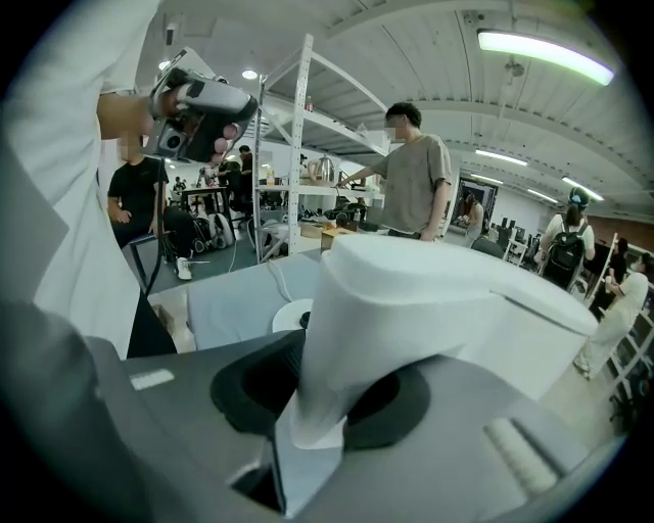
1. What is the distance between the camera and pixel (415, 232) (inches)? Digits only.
36.9
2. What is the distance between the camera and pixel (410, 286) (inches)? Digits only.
2.5
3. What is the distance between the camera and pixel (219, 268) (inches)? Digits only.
53.1
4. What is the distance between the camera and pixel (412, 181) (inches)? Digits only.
33.8
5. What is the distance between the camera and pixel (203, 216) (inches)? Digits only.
61.8
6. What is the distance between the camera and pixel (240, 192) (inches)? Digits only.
92.9
